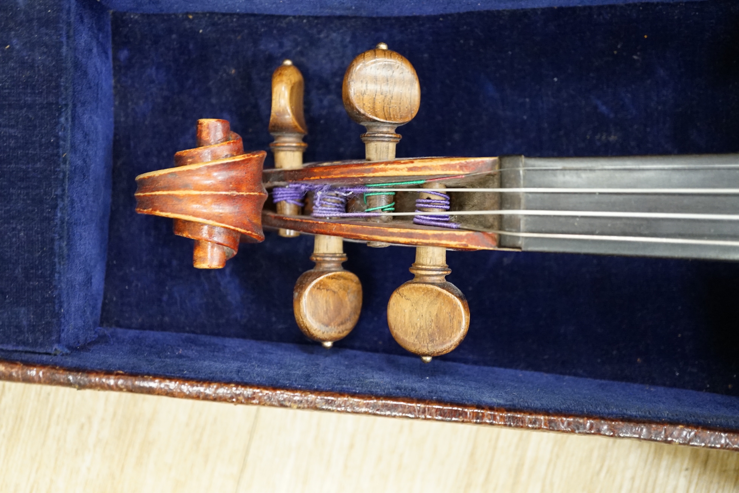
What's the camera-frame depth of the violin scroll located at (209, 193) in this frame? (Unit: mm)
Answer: roughly 225 mm
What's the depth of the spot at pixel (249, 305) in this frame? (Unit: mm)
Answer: roughly 282 mm
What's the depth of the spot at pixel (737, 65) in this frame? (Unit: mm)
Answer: roughly 260 mm
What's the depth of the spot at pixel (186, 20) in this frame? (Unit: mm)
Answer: roughly 278 mm
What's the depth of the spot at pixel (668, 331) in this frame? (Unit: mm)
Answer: roughly 270 mm
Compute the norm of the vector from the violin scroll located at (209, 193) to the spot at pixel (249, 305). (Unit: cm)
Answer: roughly 6.6 cm
